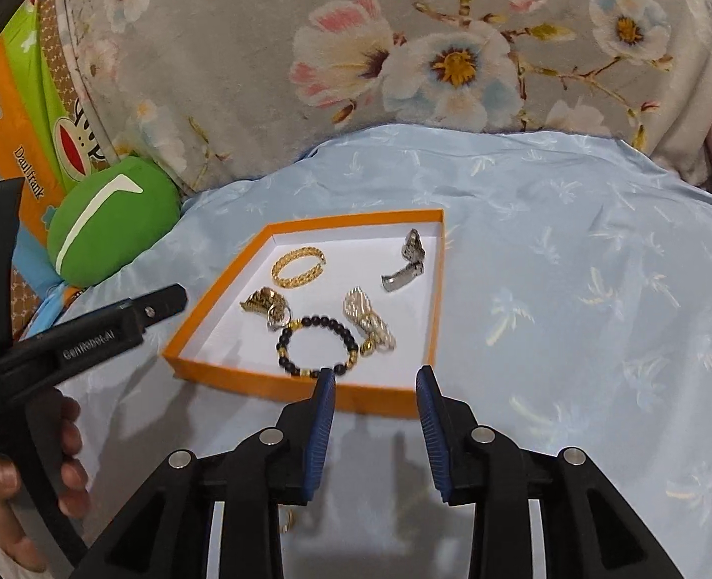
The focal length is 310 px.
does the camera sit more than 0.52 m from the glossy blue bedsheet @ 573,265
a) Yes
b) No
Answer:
b)
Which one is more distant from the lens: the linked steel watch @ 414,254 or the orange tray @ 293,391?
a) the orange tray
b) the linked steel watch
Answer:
b)
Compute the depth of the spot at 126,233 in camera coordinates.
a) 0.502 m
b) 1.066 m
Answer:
a)
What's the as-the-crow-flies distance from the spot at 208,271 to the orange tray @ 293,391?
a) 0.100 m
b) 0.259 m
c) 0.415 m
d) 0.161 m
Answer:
b)
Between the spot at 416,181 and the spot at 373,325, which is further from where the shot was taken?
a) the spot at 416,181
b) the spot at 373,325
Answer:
a)
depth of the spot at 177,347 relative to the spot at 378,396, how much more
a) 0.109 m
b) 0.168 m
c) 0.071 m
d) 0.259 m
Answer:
c)
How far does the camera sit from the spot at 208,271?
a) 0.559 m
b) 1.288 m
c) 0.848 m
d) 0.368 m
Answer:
d)
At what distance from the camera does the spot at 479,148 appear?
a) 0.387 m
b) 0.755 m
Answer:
a)
